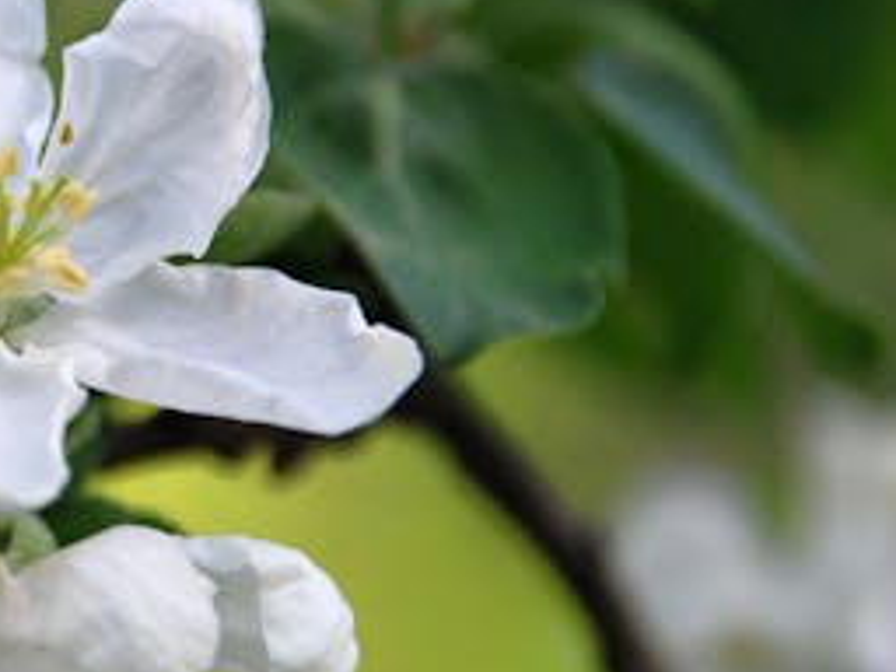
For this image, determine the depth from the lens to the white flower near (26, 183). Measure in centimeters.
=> 22.3
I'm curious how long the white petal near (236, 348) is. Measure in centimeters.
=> 2.0
